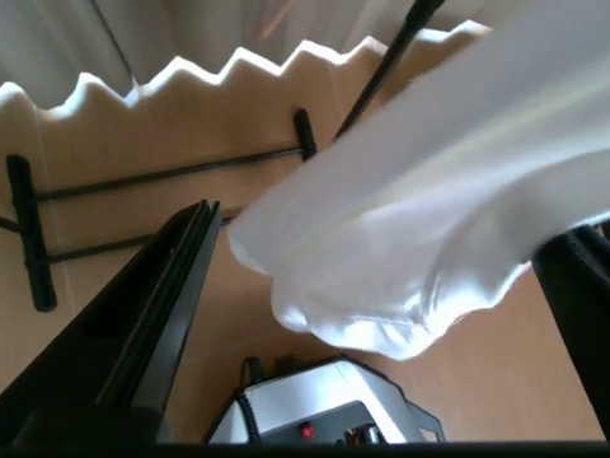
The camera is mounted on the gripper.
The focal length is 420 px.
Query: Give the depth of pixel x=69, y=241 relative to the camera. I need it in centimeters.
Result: 111.2 cm
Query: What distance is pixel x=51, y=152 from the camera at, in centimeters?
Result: 114.0 cm
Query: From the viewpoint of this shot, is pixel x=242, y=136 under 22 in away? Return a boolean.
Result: False
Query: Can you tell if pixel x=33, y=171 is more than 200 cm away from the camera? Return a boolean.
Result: False
